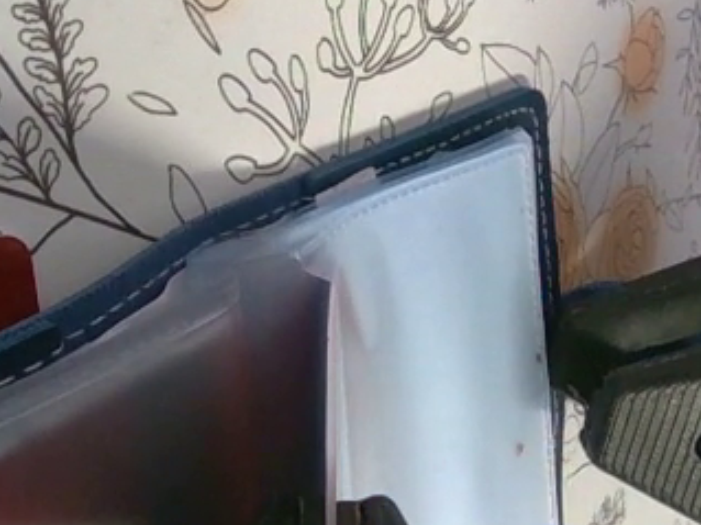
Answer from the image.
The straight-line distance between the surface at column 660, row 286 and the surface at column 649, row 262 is 4.5 cm.
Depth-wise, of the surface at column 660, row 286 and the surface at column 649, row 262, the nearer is the surface at column 660, row 286.
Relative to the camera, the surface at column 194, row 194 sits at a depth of 10.9 cm.
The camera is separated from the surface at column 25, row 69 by 9.0 cm.
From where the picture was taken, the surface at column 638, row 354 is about 16.5 cm away.
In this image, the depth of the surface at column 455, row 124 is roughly 14.4 cm.
